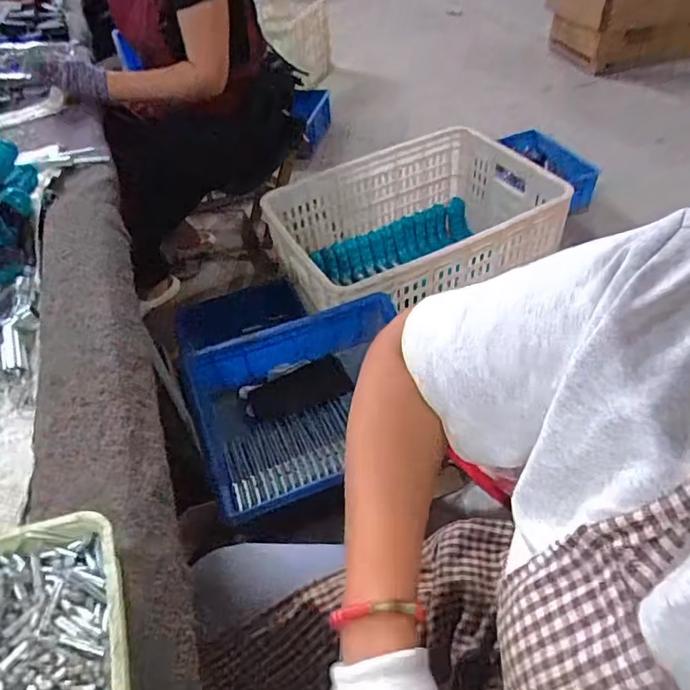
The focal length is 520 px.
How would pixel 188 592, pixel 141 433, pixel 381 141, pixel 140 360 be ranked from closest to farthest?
1. pixel 188 592
2. pixel 141 433
3. pixel 140 360
4. pixel 381 141

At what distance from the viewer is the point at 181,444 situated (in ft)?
2.732

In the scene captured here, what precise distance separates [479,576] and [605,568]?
0.841ft

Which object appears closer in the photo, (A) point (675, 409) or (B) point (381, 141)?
(A) point (675, 409)

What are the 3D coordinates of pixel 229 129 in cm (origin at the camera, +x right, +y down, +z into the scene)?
(-31.8, -59.5, 144.2)

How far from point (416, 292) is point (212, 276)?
2.466 feet

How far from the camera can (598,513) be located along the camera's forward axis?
0.248 metres

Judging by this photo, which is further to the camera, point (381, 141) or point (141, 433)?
point (381, 141)

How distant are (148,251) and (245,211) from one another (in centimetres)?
43.7

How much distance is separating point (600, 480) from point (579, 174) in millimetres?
1415

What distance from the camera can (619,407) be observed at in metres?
0.234

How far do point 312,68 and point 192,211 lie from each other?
1.315 meters

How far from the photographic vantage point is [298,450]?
2.486 ft

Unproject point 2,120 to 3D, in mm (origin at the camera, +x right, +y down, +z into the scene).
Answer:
(-657, -431, 1003)

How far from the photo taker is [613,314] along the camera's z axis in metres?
0.230

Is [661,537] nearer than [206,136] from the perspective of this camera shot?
Yes

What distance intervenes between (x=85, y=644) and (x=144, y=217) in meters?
1.607

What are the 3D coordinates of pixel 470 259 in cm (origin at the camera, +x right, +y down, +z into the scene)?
(25.3, -17.3, 105.5)

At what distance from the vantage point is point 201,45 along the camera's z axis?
1111 mm

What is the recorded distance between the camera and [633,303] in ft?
0.738

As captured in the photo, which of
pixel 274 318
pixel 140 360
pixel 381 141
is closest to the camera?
pixel 140 360

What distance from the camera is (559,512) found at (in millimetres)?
277

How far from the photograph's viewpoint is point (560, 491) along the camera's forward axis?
0.272 meters
